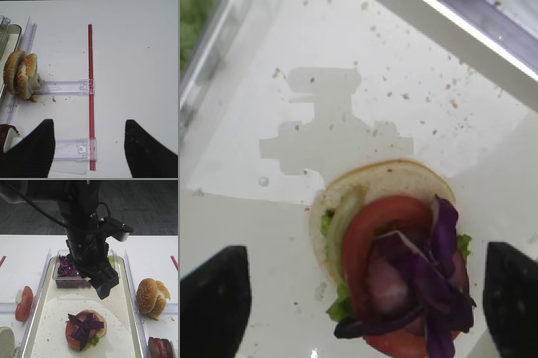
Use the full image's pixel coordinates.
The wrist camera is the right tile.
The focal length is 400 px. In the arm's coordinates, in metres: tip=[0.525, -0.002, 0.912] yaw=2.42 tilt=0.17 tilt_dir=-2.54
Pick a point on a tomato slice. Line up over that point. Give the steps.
Tomato slice: at (382, 222)
Spot straight below the gripper: (357, 191)
Error right in the image ≈ 0.013 m
Error up in the image ≈ -0.015 m
Image right, in the arm's axes = (cos(yaw), sin(yaw)) = (cos(2.42), sin(2.42)) = (-0.751, 0.661)
Image up, in the arm's axes = (-sin(yaw), cos(yaw)) = (-0.661, -0.751)
Move = error right × image right + error up × image up = 0.013 × (-0.751, 0.661) + (-0.015) × (-0.661, -0.751) = (0.000, 0.020) m
Goal = tip + move = (0.525, -0.002) + (0.000, 0.020) = (0.525, 0.018) m
Length of the move = √(0.000² + 0.020²) = 0.02000 m
Lined up before the move (within 0.02 m)? 0.02000 ≥ 0.02, so no
